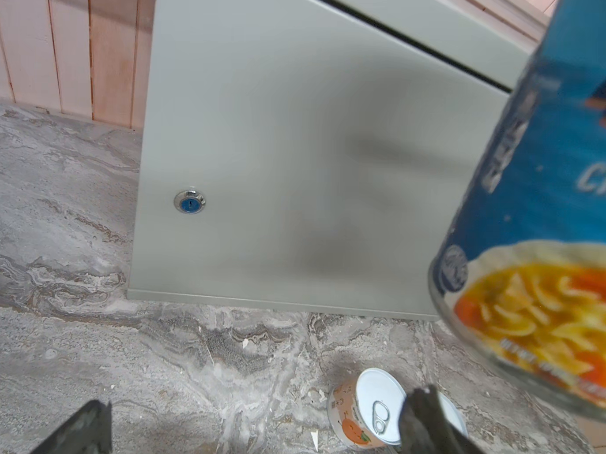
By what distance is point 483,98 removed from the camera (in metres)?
0.244

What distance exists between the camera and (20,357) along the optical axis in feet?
0.800

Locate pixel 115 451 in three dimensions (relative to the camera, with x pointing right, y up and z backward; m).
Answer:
(-0.176, -0.198, -0.243)

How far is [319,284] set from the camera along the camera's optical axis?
402 millimetres

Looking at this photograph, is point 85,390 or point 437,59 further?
point 85,390

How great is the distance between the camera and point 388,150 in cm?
25.9

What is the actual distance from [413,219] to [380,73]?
167mm

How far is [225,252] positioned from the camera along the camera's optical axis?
1.011ft

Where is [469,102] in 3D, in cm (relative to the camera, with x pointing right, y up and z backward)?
(11.6, 8.3, -24.4)

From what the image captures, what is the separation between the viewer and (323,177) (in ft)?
0.864

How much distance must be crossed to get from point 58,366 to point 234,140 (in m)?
0.276

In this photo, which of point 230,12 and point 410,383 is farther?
point 410,383

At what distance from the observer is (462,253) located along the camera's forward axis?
11.3 centimetres

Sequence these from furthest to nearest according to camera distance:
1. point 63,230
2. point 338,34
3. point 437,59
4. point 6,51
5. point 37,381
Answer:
point 6,51
point 63,230
point 37,381
point 437,59
point 338,34

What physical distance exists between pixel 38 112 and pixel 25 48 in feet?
0.280

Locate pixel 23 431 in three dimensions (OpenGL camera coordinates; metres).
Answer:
(-0.248, -0.170, -0.216)

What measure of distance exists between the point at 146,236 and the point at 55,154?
11.20 inches

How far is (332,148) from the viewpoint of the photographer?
24.4 cm

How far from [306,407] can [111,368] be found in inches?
9.20

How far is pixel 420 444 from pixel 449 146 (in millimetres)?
234

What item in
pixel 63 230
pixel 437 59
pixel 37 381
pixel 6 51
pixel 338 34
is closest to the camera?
pixel 338 34

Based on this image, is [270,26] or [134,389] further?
[134,389]

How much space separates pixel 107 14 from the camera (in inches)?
16.24
